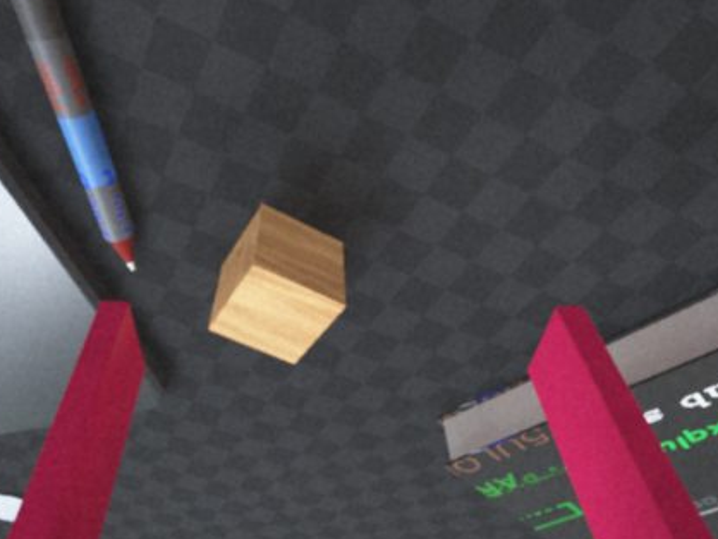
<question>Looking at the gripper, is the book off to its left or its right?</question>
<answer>right</answer>
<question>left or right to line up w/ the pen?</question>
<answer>left</answer>
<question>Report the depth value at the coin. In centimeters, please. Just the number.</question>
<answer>22.9</answer>
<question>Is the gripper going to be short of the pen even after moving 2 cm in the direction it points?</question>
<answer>Yep</answer>
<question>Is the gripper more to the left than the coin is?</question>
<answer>Nope</answer>
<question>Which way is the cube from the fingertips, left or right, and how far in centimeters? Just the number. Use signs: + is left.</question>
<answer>+1.3</answer>
